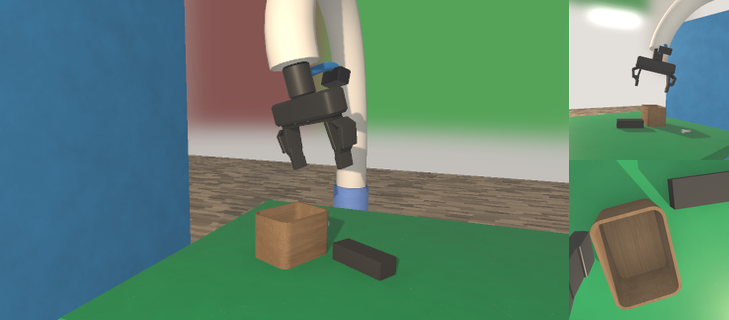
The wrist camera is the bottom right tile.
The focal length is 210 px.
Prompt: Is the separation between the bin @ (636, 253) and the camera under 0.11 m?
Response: No.

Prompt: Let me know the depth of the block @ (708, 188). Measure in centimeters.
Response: 23.4 cm.

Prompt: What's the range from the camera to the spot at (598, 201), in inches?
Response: 9.8 in.

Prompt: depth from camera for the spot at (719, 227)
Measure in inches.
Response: 10.9 in.

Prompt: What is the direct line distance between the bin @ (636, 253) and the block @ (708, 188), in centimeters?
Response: 11.9 cm.

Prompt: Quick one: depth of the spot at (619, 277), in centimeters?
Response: 26.9 cm.

